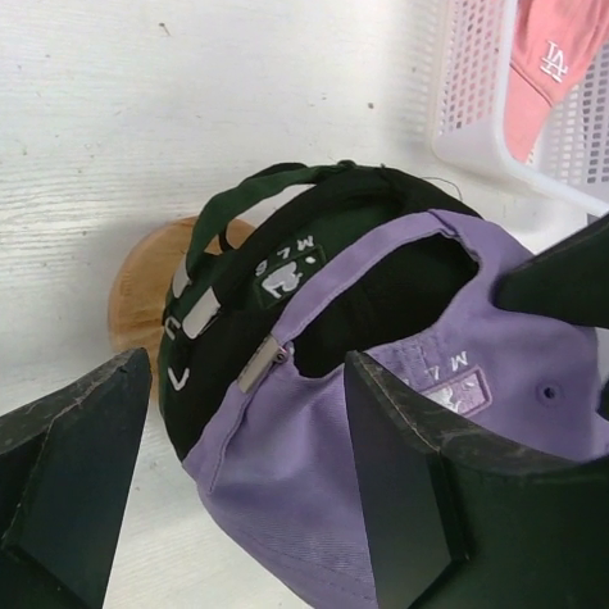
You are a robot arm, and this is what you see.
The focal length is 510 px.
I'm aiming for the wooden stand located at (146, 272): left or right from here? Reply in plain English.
The wooden stand located at (146, 272) lies to the gripper's left.
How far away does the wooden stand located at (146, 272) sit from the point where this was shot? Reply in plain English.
The wooden stand located at (146, 272) sits 36.0 centimetres from the camera.
